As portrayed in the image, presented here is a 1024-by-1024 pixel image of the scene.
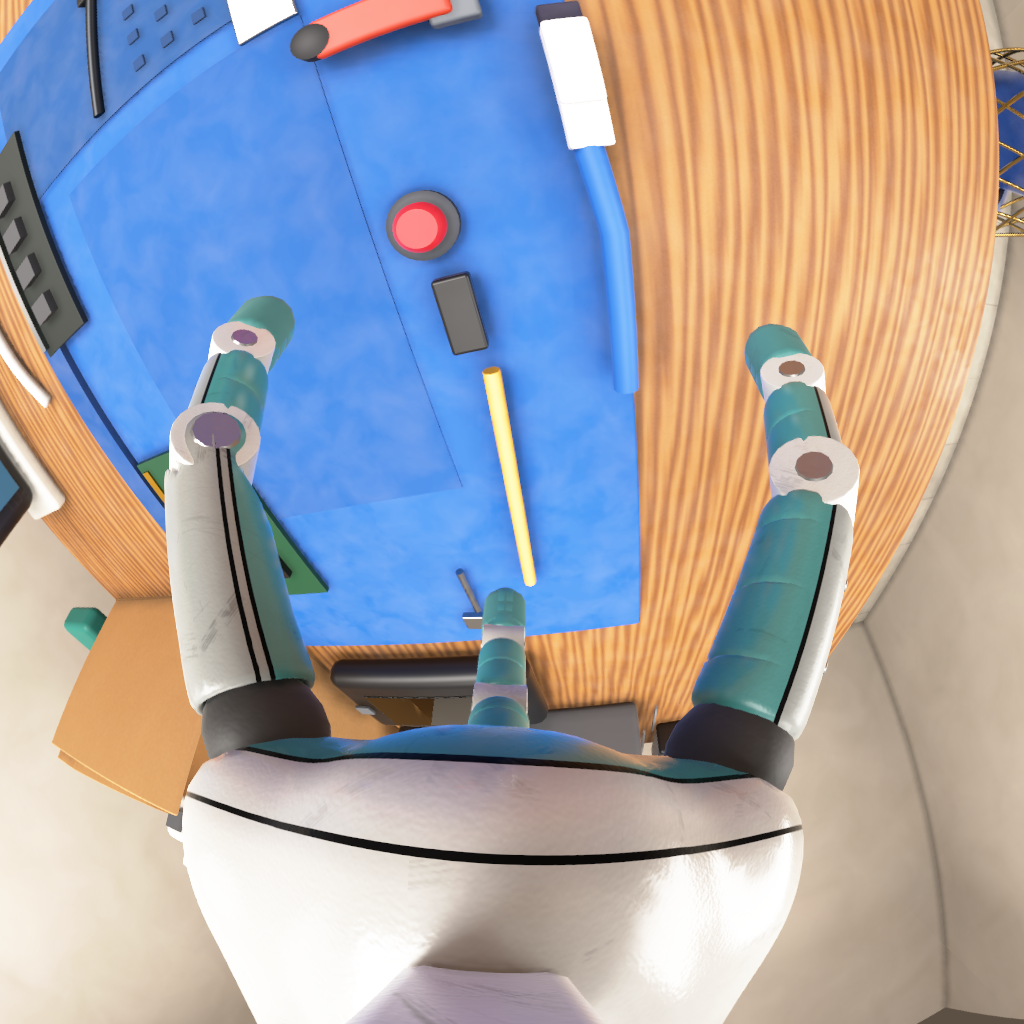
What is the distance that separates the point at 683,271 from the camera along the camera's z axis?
283 mm

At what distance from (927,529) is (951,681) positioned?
2.337 feet

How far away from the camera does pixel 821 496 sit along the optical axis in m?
0.061

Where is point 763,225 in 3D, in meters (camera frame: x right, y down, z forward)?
(0.191, -0.218, 0.248)

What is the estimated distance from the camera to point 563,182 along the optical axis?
237mm

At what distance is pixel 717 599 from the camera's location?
567 millimetres

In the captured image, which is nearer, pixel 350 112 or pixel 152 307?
pixel 350 112

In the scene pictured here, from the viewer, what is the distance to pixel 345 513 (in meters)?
0.457

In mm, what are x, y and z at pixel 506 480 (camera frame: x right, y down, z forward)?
(-5, -28, 394)

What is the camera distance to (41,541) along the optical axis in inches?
36.55

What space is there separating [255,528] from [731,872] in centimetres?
7.6

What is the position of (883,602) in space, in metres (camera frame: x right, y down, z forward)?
(2.023, 0.493, 1.771)

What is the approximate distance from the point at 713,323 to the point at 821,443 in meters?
0.300

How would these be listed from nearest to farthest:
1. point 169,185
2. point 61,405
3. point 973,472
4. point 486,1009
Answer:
point 486,1009
point 169,185
point 61,405
point 973,472

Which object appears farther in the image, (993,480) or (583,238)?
(993,480)

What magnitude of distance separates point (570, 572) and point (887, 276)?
466 millimetres

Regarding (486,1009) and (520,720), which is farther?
(520,720)

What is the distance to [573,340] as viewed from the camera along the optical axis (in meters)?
0.321

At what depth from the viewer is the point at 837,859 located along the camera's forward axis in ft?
3.835

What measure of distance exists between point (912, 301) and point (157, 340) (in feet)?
2.356

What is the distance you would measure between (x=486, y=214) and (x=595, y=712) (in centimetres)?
83.6

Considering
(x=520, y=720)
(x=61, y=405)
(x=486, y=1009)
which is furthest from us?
(x=61, y=405)

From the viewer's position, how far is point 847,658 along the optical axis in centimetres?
187.0
